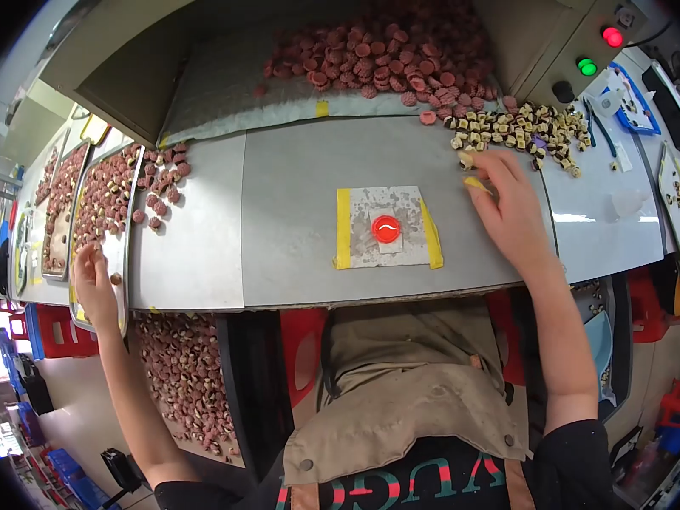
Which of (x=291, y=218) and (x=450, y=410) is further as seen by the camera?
(x=291, y=218)

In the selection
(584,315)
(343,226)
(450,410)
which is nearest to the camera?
(450,410)

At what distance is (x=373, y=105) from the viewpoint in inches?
11.42

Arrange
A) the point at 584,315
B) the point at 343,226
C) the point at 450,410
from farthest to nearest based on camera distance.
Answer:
the point at 584,315 → the point at 343,226 → the point at 450,410

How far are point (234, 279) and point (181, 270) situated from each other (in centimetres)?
9.1

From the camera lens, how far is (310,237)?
0.959 ft

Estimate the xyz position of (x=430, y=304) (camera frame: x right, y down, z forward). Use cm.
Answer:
(14.3, 7.8, 39.2)

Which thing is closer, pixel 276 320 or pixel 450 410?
pixel 450 410

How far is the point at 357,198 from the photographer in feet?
0.948

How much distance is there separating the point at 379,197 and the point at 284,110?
0.560 ft

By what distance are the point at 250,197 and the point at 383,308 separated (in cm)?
27.0

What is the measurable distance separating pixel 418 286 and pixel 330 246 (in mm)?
105

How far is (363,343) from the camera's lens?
15.74 inches

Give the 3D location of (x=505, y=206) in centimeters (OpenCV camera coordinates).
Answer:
(16.1, -4.9, 21.6)

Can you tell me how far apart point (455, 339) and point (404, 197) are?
24.9 cm

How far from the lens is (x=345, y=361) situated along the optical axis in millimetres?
400

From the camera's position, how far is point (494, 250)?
0.873ft

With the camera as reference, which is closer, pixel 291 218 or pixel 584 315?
pixel 291 218

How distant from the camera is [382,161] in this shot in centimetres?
29.1

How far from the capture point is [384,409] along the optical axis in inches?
8.75

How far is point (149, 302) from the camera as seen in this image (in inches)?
12.18

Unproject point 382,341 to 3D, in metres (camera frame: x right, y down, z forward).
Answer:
(0.067, 0.137, 0.397)

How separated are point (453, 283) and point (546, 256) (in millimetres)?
110
